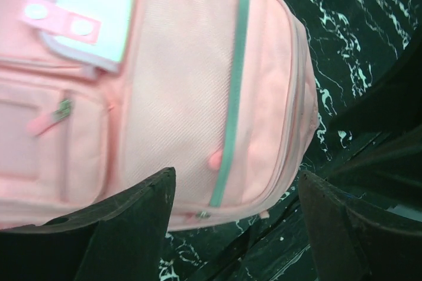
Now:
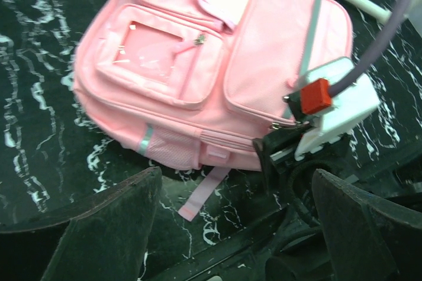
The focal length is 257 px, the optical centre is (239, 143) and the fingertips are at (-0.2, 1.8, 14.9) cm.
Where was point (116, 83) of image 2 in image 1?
out of view
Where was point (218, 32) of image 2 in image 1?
[91, 83]
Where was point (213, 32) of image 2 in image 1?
[83, 90]
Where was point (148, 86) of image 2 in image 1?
[13, 191]
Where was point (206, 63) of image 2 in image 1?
[84, 144]
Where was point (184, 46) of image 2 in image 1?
[43, 125]
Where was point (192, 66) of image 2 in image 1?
[66, 151]
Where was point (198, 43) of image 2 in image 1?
[63, 116]
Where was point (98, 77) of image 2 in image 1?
out of view
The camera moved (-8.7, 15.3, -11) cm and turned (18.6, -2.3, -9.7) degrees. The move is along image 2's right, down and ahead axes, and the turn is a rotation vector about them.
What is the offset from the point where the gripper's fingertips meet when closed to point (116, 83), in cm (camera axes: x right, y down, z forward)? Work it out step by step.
In image 1: out of view, so can't triangulate
Estimated depth ~ 31.8 cm
Right of the camera ~ -15.4 cm
Down from the camera ~ -7.6 cm
From the fingertips = (right, down, depth) - fingertips = (-15.4, -7.6, 31.8) - (-0.2, 1.8, 14.9) = (-15.2, -9.4, 16.9) cm
Would the fingertips close on that exact spot? no
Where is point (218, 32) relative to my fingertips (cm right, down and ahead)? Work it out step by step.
In image 1: (91, 83)
Lens distortion: small
Without the rotation = (91, 83) rotated by (-18.6, 2.3, 9.7) degrees = (114, 146)
Parallax in y = 146 - 32 = 114 px
Pixels from centre = 146 - 143 = 3 px
Depth = (focal length * move down - pixels from centre * move ahead) / parallax = (257 * 15.3 - 3 * (-11)) / 114 = (3932.1 - (-33)) / 114 = 3965.1 / 114 = 34.8 cm
Right of the camera ~ -3.0 cm
Down from the camera ~ -15.2 cm
From the fingertips = (right, down, depth) - fingertips = (-3.0, -15.2, 34.8) - (-0.2, 1.8, 14.9) = (-2.8, -17.0, 19.9) cm
Would the fingertips close on that exact spot? no
